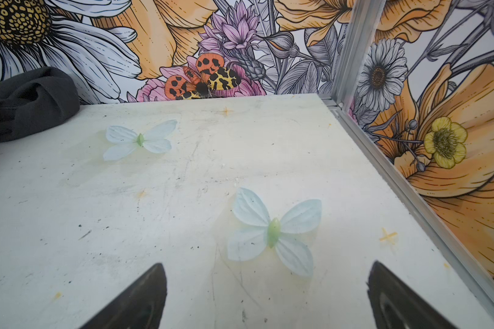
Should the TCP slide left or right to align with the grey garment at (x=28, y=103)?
Pretty sure it's left.
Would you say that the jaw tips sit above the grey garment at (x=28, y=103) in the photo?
No.
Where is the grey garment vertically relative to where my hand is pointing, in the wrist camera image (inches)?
0.8 inches up relative to the gripper axis.
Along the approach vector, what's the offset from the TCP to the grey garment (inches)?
The grey garment: 9.5 inches.
